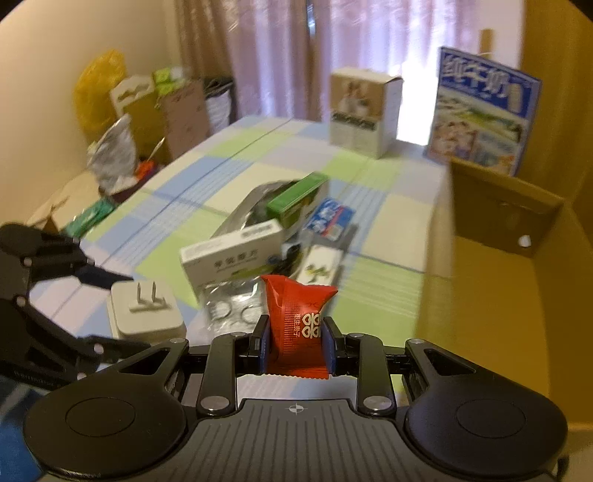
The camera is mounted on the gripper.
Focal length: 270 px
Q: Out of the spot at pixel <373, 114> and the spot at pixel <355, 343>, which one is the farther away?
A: the spot at pixel <373, 114>
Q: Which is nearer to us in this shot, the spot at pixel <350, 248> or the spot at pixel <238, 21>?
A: the spot at pixel <350, 248>
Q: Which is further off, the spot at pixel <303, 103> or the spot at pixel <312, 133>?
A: the spot at pixel <303, 103>
